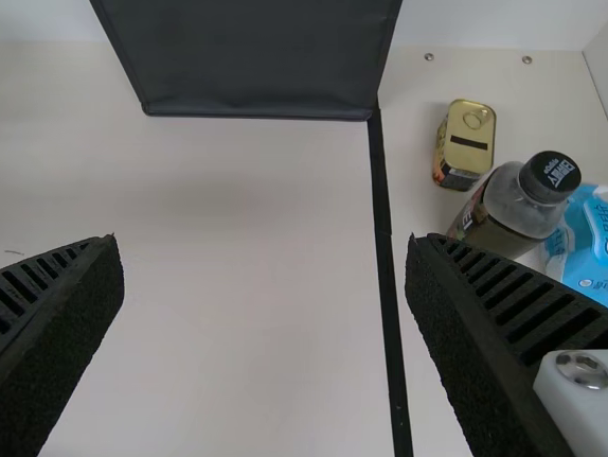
[request] Tell me how far it is between pixel <389, 118> and pixel <445, 405>.
1) 72.6 centimetres 2) 34.2 centimetres
[reply] 2
[request] Check: pixel <145, 212> nearer than 30 centimetres to camera?
1) Yes 2) No
[reply] 2
[request] How much further from the lens than pixel <445, 405> is pixel <413, 186>?
1) 9.3 centimetres 2) 15.3 centimetres
[reply] 1
[request] How far away from the viewer does pixel <327, 180> sit?
1) 23.2 centimetres 2) 49.9 centimetres 3) 5.0 centimetres 4) 10.8 centimetres
[reply] 2
[request] From this vantage point, how far off is pixel <389, 118>?
1) 117.4 centimetres 2) 79.6 centimetres 3) 53.9 centimetres 4) 173.1 centimetres
[reply] 3
[request] I want to know how far pixel <239, 49> is from the camera.
1) 25.3 centimetres 2) 43.6 centimetres
[reply] 2
